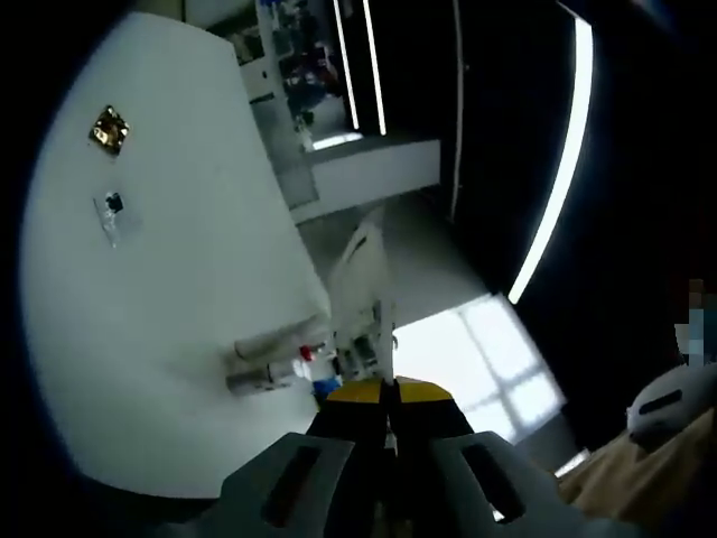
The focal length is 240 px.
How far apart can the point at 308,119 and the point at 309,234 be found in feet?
10.253

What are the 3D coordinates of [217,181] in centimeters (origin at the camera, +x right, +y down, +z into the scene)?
(-36.4, -21.0, 40.0)

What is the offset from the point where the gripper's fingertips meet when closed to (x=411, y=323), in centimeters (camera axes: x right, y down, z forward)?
(32.4, 47.2, 245.7)

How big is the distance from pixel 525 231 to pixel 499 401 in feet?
6.145

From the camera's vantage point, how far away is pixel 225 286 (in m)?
0.361

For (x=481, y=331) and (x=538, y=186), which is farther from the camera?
(x=481, y=331)

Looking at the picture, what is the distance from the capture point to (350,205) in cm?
297.4

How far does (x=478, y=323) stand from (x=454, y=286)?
557 millimetres

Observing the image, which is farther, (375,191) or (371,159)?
(375,191)

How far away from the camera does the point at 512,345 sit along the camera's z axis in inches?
92.28

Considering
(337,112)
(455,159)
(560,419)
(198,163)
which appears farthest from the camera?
(337,112)

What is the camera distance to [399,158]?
2.649m

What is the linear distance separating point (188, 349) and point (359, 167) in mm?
2754

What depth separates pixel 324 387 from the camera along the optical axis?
0.655 meters

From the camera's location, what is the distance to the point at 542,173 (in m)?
1.797

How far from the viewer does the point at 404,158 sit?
2661 mm

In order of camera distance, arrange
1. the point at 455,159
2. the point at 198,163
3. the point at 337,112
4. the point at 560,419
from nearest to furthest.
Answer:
the point at 198,163 < the point at 560,419 < the point at 455,159 < the point at 337,112

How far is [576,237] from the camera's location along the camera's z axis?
1651 mm

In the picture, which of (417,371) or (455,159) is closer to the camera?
(417,371)

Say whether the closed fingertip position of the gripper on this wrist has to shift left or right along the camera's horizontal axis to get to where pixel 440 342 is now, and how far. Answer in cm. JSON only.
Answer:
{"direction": "right", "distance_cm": 62.9}

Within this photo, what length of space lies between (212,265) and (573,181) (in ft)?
6.604

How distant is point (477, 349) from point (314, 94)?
4367mm

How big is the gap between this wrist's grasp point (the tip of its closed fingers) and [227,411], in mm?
277

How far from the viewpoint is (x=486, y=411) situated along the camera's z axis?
6.424 feet

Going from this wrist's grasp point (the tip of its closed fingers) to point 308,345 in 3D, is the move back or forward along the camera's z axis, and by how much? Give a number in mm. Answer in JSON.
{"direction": "forward", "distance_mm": 218}

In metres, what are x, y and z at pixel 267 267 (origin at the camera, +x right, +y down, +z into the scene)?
(-0.328, -0.025, 0.618)

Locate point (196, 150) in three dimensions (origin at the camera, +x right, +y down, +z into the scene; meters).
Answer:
(-0.365, -0.246, 0.308)
